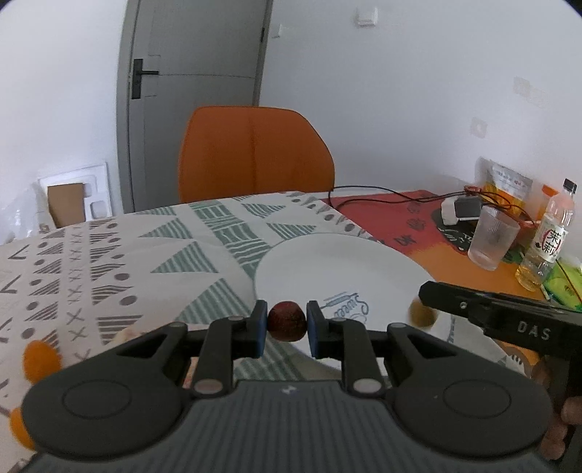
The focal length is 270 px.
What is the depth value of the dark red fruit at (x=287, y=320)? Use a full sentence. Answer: In this image, the depth of the dark red fruit at (x=287, y=320) is roughly 12.7 centimeters.
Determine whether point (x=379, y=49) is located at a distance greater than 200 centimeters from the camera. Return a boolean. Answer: false
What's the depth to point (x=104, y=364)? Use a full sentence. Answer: The distance between the lens and point (x=104, y=364) is 5.8 centimeters.
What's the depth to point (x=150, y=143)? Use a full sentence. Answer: The range from the camera to point (x=150, y=143) is 135.7 centimeters.
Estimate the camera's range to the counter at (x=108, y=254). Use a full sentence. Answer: The counter at (x=108, y=254) sits 30.0 centimeters from the camera.
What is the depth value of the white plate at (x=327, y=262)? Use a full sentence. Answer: In camera coordinates, the white plate at (x=327, y=262) has a depth of 32.8 centimeters.
